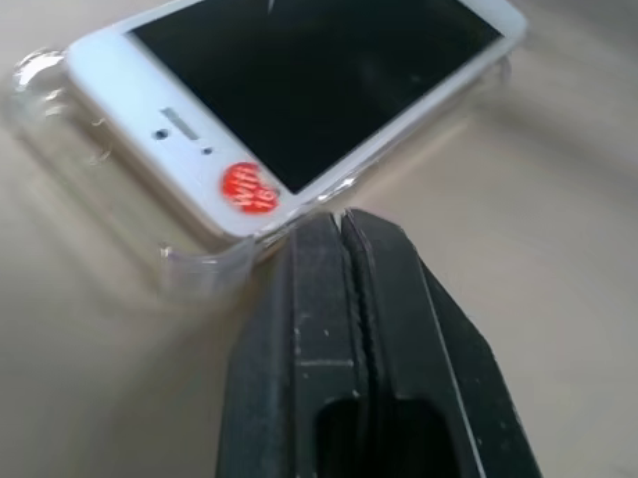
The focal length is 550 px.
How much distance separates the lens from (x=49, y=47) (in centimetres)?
11.5

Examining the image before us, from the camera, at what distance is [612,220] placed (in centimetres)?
14.3

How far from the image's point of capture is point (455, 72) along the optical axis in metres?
0.146

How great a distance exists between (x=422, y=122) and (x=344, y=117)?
22 millimetres

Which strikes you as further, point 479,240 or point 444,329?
point 479,240

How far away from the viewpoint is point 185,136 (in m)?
0.110

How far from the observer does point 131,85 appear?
0.367 feet

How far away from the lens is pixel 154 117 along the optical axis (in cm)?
11.0

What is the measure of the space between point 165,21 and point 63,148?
0.138 ft

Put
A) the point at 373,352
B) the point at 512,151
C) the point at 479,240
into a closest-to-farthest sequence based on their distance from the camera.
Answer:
the point at 373,352 → the point at 479,240 → the point at 512,151

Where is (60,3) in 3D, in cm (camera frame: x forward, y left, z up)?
(12.5, 6.2, 5.7)

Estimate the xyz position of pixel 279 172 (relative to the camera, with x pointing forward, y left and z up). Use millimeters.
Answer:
(113, 8, 14)

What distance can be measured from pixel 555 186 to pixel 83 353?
0.119 m

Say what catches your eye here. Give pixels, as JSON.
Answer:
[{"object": "white smartphone", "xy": [304, 82]}]

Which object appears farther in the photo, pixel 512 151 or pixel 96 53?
pixel 512 151

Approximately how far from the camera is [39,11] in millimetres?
121

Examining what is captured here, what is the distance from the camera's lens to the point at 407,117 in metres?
0.132

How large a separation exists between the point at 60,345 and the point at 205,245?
3.1 cm
